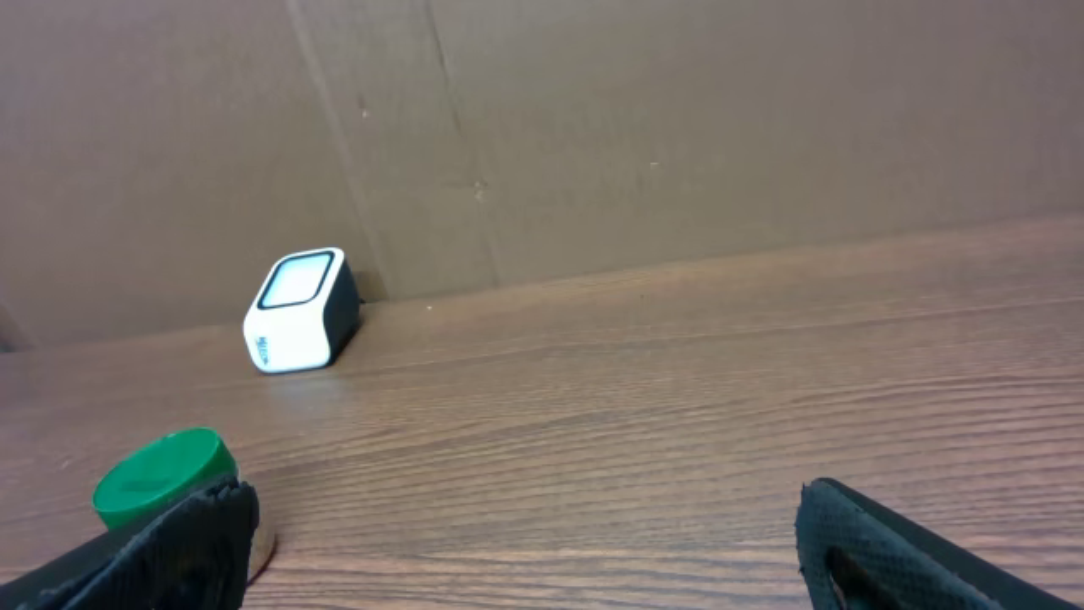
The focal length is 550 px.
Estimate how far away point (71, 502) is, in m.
0.44
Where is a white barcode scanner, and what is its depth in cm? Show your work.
Location: (302, 321)
Endpoints: (245, 320), (360, 301)
Span in the image = √((360 - 245)² + (320 - 301)²) = 117 px
Real span ≈ 12.1 cm
Depth = focal length · real span / span in the image = 550 · 12.1 / 117 = 56.9 cm
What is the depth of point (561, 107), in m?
0.56
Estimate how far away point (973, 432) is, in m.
0.32
